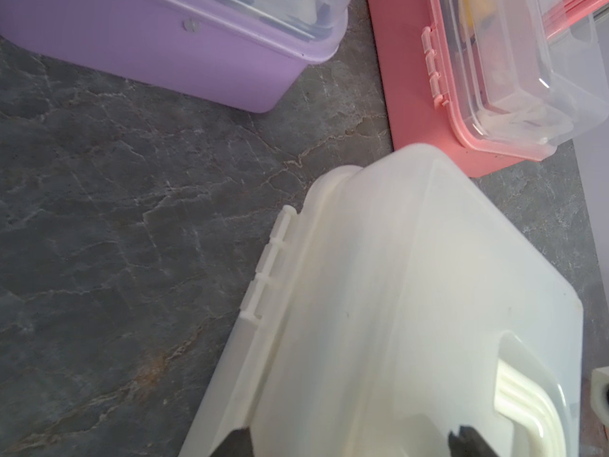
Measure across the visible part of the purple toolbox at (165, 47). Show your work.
Actual size ≈ 14.5 cm
Edge pixels: (25, 47), (337, 47)
Size in pixels = 337 - 25 = 312 px
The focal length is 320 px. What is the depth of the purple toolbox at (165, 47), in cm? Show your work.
Distance from the camera = focal length × actual size / size in pixels = 320 × 14.5 / 312 = 14.9 cm
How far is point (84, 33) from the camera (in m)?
0.141
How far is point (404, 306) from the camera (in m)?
0.097
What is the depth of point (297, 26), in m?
0.150
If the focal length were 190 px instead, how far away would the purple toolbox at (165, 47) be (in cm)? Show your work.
Distance from the camera = focal length × actual size / size in pixels = 190 × 14.5 / 312 = 8.8 cm
